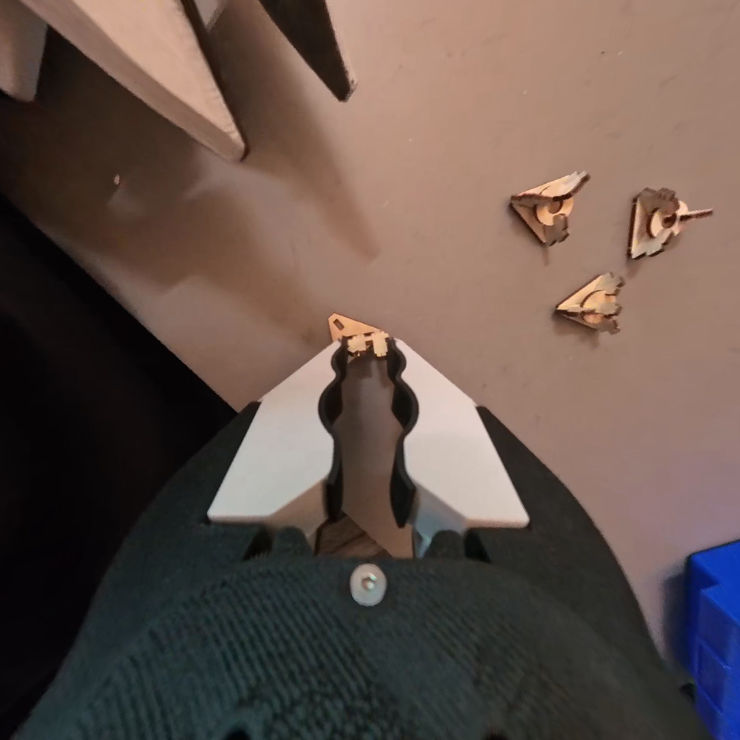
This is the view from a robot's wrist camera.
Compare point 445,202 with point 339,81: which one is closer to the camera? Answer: point 339,81
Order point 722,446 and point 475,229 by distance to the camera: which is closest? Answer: point 475,229
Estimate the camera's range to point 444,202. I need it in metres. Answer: approximately 0.151 metres
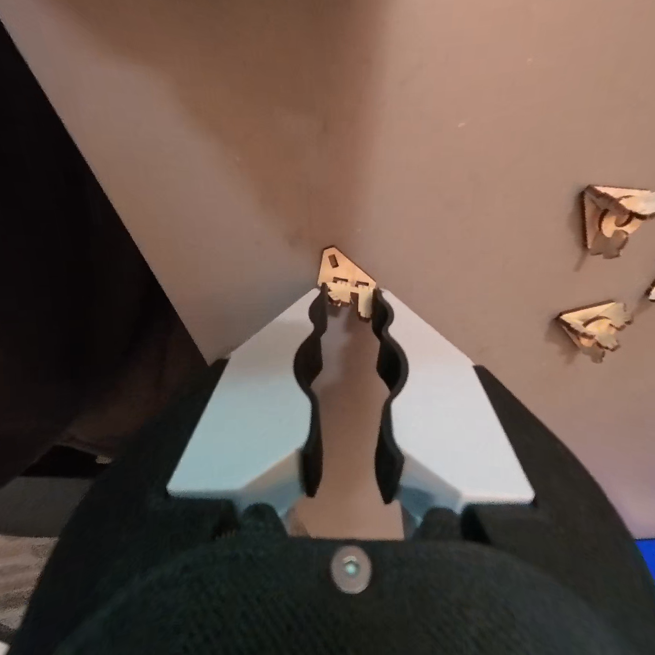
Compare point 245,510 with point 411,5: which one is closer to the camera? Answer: point 245,510
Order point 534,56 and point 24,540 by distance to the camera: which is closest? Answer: point 534,56
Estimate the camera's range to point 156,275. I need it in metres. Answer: approximately 0.162 metres
